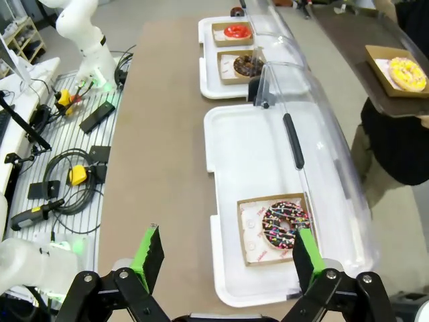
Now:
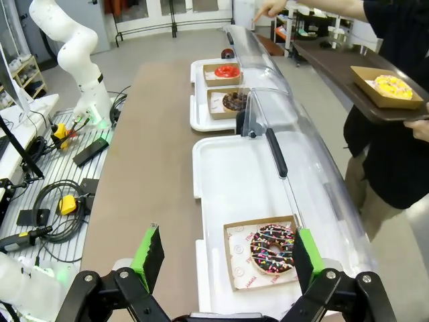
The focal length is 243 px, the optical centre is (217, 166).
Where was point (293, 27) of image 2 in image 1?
out of view
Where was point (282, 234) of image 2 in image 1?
[293, 212]
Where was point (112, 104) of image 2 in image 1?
[116, 64]
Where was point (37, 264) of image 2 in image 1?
[52, 239]
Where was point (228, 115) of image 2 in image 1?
[239, 81]
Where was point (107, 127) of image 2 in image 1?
[112, 90]
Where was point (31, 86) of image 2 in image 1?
[29, 46]
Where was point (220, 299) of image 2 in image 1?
[233, 274]
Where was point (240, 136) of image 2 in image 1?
[253, 105]
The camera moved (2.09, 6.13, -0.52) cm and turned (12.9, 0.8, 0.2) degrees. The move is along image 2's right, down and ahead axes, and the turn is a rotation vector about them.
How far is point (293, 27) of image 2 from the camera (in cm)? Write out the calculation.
In image 1: out of view, so can't triangulate
Estimated depth: about 273.1 cm
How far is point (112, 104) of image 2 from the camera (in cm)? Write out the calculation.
In image 1: (116, 64)
Lens distortion: too large to triangulate
Estimated depth: about 98.9 cm
